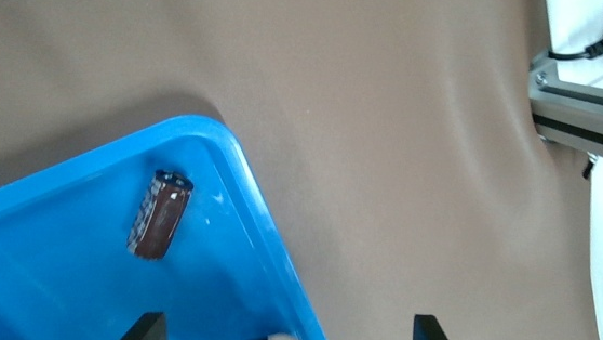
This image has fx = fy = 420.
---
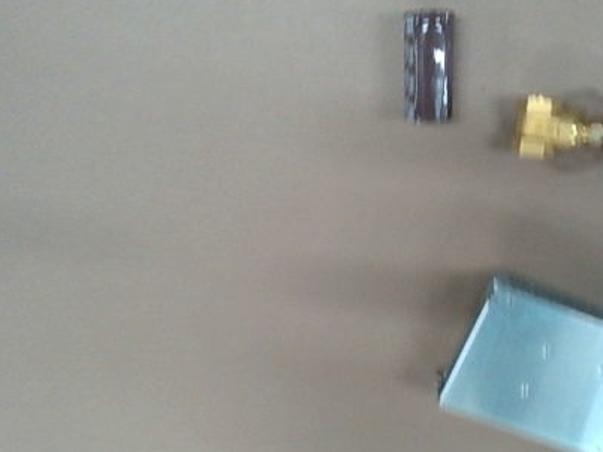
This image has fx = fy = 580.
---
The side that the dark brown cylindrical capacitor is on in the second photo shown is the right.
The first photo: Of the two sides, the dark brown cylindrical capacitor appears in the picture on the left.
